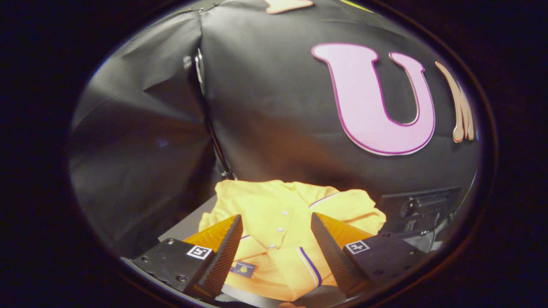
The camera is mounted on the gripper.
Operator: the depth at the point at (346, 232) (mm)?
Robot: Looks like 90 millimetres.
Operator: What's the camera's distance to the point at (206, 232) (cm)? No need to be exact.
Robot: 9 centimetres.
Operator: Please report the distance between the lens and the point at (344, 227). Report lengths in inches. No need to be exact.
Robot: Depth: 4 inches.
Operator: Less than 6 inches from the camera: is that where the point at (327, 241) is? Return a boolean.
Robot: True
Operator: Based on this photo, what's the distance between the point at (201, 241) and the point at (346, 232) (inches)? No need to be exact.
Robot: About 5 inches.
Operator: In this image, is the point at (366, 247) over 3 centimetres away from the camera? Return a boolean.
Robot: True
